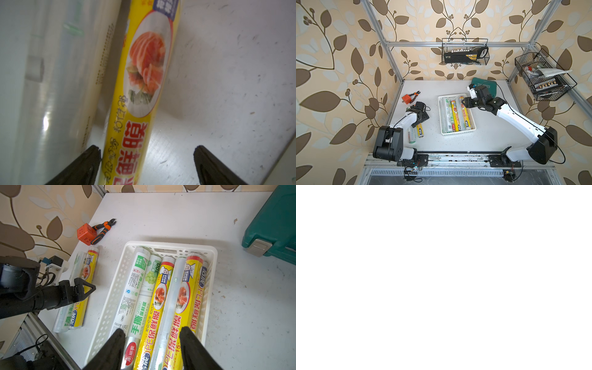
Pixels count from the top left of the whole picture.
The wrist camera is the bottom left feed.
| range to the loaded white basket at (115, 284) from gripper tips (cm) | 24 |
